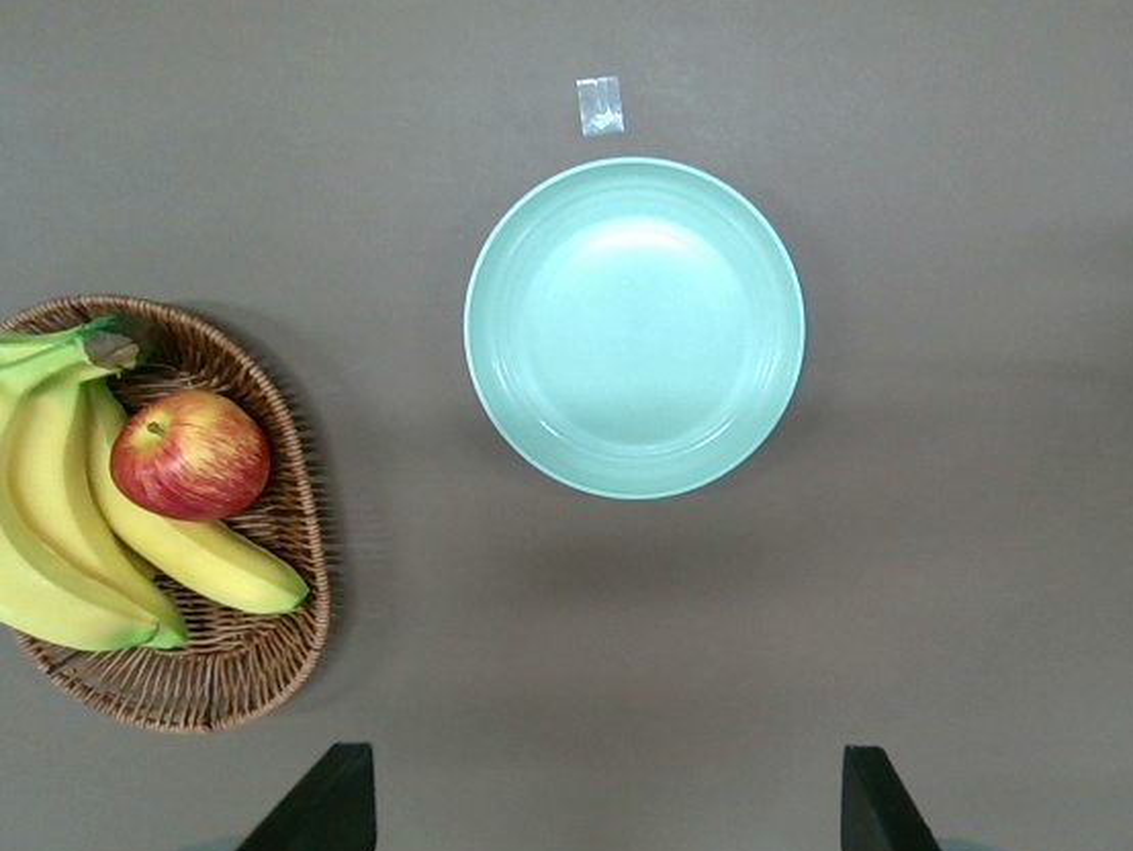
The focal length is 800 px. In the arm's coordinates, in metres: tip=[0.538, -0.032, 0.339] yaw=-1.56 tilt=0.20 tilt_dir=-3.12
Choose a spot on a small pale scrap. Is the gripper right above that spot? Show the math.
Small pale scrap: pixel (598, 103)
Going straight down, the gripper lands at: (641, 410)
Gap right in the image ~ -0.020 m
Gap up in the image ~ 0.178 m
Image right, in the arm's axes = (cos(yaw), sin(yaw)) = (cos(-1.56), sin(-1.56)) = (0.011, -1.000)
Image up, in the arm's axes = (-sin(yaw), cos(yaw)) = (1.000, 0.011)
Move = gap right * image right + gap up * image up = -0.020 * (0.011, -1.000) + 0.178 * (1.000, 0.011) = (0.178, 0.022) m
Goal = tip + move = (0.538, -0.032) + (0.178, 0.022) = (0.716, -0.010) m
Distance to move = sqrt(0.178**2 + 0.022**2) = 0.179 m
Lined up (within 0.02 m)? 0.179 >= 0.02, so no
